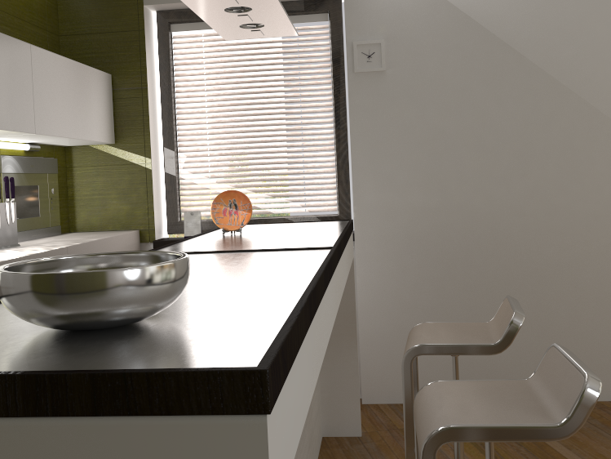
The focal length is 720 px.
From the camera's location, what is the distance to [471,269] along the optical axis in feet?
13.9

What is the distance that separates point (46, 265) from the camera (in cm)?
130

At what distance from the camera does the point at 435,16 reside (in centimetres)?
416

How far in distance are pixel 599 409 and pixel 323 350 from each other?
2.97 meters

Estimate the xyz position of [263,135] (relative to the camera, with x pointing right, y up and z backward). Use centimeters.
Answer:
(-27, 60, -461)

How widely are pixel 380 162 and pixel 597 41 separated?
1403 millimetres

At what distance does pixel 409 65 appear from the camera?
4.19 metres

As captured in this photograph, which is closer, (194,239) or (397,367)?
(194,239)

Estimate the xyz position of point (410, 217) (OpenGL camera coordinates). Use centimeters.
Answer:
(62, 7, -426)

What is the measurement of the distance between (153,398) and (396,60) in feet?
11.8

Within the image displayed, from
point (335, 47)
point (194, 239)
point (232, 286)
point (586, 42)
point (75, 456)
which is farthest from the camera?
point (335, 47)

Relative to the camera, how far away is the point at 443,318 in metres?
4.28

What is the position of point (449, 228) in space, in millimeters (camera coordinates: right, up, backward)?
(840, 8, -4242)

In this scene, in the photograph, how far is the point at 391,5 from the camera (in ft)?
13.7

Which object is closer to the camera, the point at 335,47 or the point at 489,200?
the point at 489,200

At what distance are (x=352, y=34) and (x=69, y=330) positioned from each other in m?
3.39

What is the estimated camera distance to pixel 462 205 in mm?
4224

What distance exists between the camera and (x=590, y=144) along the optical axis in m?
4.13

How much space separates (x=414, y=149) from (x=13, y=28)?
2358 mm

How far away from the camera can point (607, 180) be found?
4131 millimetres

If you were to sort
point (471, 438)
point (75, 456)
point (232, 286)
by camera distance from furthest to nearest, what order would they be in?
point (471, 438) > point (232, 286) > point (75, 456)

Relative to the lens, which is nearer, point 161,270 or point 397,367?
point 161,270

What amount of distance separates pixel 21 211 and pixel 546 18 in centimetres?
314
